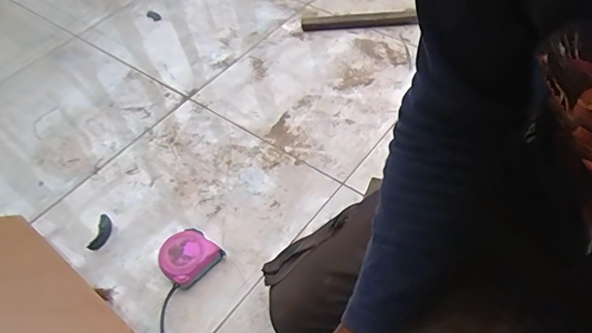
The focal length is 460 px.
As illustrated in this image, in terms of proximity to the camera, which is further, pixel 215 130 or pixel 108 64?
pixel 108 64

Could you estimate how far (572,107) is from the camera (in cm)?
24.6

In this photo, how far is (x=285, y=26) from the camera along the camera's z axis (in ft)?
3.633

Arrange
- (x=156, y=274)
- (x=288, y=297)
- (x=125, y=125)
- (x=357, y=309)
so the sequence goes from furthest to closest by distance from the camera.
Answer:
(x=125, y=125)
(x=156, y=274)
(x=288, y=297)
(x=357, y=309)

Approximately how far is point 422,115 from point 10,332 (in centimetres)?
54.2

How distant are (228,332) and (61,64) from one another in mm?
755

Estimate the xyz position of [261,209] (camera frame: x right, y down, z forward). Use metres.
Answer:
(-0.055, 0.073, 0.792)

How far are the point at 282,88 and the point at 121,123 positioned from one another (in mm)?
327

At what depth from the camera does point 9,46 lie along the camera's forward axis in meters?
1.179

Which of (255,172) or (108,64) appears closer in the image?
(255,172)

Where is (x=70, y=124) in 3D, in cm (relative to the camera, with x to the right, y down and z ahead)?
(-44.4, -8.4, 98.3)

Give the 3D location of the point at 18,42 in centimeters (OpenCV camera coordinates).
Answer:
(-64.8, -29.3, 118.3)

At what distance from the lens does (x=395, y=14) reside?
1.062 m

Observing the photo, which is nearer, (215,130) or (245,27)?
(215,130)

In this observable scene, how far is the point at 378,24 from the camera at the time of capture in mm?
1061

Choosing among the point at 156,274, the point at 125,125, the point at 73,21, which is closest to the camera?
the point at 156,274

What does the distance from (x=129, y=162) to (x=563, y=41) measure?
809 millimetres

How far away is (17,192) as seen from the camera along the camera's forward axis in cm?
88.7

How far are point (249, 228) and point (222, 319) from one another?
152mm

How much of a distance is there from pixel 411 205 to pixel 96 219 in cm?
63.5

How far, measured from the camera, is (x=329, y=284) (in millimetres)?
534

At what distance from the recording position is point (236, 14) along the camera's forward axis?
1.154 m

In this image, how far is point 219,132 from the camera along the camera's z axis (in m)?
0.919
